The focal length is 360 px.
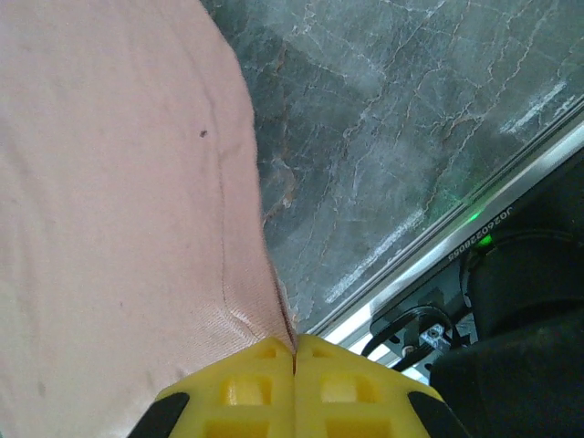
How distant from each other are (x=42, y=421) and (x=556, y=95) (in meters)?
0.459

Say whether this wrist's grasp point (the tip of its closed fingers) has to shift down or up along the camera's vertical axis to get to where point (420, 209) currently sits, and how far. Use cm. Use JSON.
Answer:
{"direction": "up", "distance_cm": 3.9}

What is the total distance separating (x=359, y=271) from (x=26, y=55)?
25.6 cm

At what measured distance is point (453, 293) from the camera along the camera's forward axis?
0.723 feet

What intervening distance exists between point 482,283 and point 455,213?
0.151ft

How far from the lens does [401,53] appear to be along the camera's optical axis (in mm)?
173

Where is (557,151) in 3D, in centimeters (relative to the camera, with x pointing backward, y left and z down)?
(-17.2, -12.7, -3.2)

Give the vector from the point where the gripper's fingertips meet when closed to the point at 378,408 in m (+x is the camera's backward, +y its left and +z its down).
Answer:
(0.035, -0.013, -0.003)

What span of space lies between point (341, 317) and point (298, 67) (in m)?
0.169

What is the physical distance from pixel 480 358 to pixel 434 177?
0.361 ft

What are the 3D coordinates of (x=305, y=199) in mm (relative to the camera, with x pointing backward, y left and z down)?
(-224, -6, -10)

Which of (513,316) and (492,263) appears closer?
(513,316)

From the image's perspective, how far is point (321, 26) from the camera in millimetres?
178

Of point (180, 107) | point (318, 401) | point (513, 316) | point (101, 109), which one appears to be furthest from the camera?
point (101, 109)

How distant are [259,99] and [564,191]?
166mm

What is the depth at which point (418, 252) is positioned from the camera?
0.218 metres

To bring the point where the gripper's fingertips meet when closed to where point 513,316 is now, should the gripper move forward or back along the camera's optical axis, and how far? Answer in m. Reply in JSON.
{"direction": "forward", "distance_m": 0.024}

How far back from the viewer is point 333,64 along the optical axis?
0.184 meters

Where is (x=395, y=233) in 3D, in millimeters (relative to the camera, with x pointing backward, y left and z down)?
(-217, -61, 10)

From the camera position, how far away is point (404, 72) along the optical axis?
0.579 ft

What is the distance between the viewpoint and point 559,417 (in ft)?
0.289

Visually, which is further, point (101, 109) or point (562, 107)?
point (101, 109)

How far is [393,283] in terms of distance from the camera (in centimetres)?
23.2

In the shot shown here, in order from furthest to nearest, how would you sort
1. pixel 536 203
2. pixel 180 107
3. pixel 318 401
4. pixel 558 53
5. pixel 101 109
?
pixel 101 109
pixel 180 107
pixel 536 203
pixel 558 53
pixel 318 401

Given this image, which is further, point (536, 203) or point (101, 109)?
point (101, 109)

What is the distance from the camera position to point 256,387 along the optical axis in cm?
7.2

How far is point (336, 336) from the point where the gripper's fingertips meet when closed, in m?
0.186
